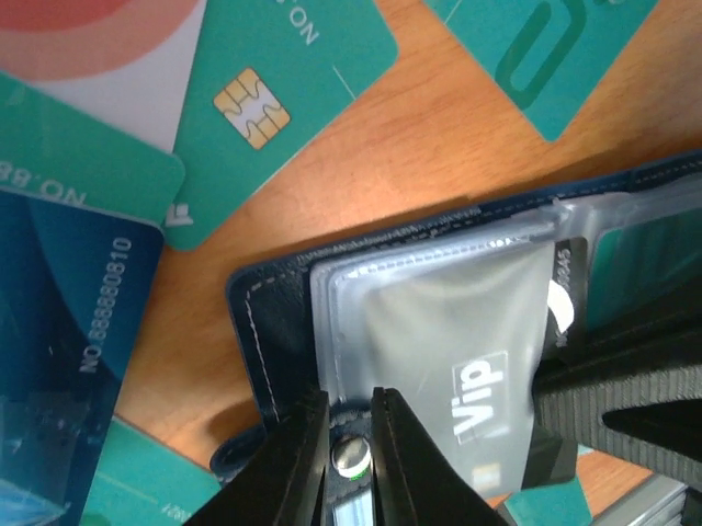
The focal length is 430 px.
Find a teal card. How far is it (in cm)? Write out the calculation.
Pixel: (281, 65)
Opposite edges: (198, 45), (298, 152)
Apparent span = √((298 - 198)² + (152 - 45)²) = 146 px
Real span ≈ 2.3 cm
Depth = focal length · real span / apparent span = 430 · 2.3 / 146 = 6.8 cm
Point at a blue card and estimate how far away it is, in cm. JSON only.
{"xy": [77, 265], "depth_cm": 6.9}
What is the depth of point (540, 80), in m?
0.091
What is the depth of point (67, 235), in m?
0.066
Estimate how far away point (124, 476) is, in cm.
9.3
